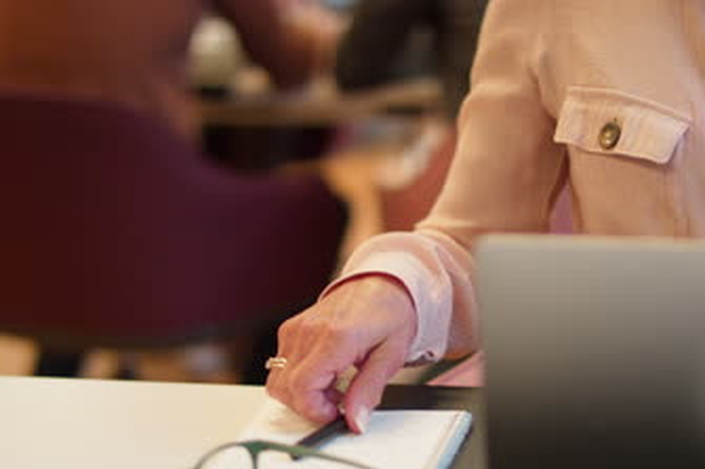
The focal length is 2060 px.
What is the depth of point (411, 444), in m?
1.311
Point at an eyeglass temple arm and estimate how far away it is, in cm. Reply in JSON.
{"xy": [358, 465], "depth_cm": 123.1}
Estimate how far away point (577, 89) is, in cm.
157.1
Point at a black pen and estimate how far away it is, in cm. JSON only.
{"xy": [325, 434], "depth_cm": 132.7}
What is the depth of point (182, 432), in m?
1.388
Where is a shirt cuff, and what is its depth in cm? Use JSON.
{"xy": [417, 293], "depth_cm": 143.8}
